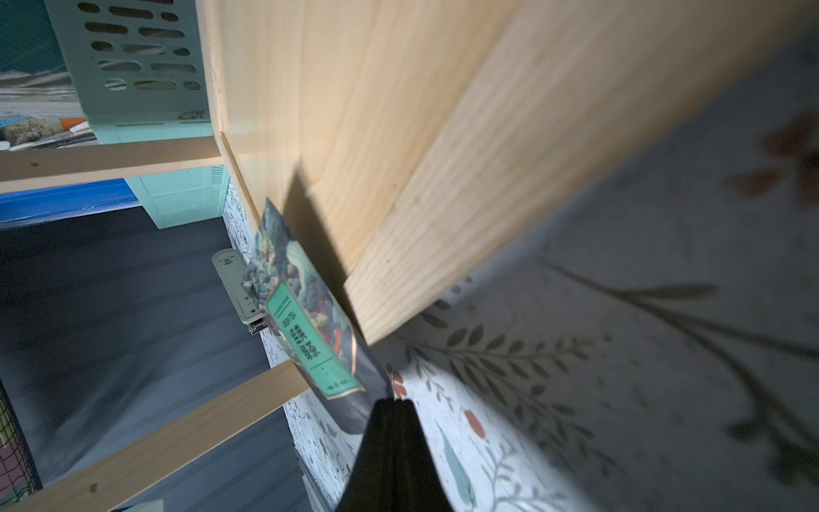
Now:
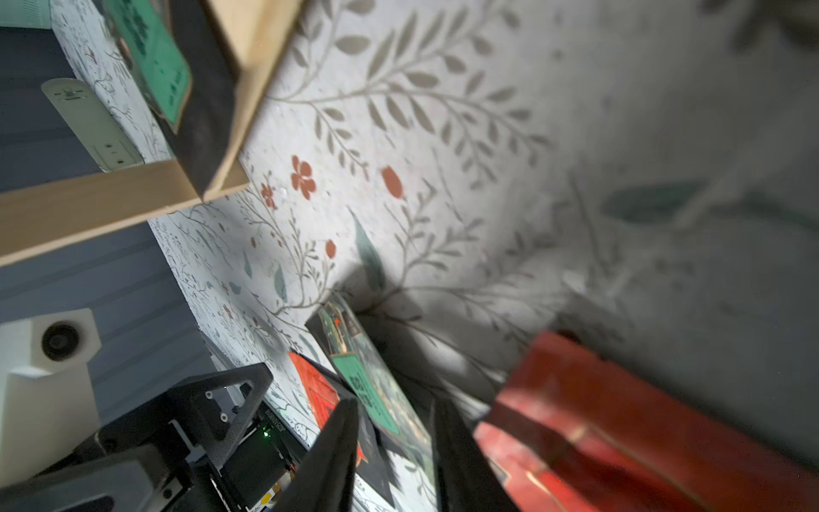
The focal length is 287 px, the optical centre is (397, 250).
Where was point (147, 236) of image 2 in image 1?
[262, 356]
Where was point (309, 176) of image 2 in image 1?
[400, 382]
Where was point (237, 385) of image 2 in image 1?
out of view
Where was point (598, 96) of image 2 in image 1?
[654, 452]
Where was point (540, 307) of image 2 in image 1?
out of view
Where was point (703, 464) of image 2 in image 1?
out of view
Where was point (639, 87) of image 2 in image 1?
[692, 464]
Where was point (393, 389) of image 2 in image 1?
out of view
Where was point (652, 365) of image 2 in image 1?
out of view
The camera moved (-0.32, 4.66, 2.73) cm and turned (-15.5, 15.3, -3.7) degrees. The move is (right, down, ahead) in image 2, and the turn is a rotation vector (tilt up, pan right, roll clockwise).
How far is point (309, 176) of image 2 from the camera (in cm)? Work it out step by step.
Same point in image 1: (400, 382)
Lens distortion: small, but non-square pixels can throw off triangulation
Estimated depth ~ 11.3 cm
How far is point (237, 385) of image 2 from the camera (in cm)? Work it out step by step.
Same point in image 1: out of view, so can't triangulate
Estimated depth ~ 22.0 cm
